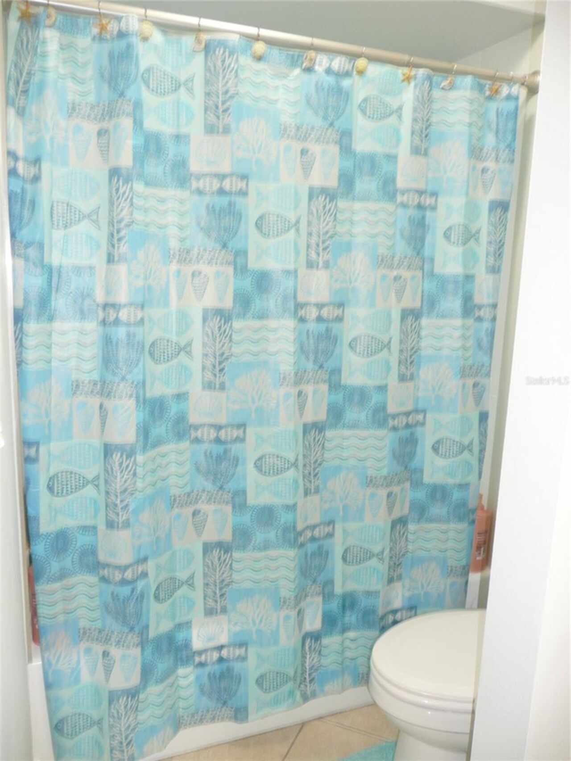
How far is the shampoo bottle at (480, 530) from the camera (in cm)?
217.2
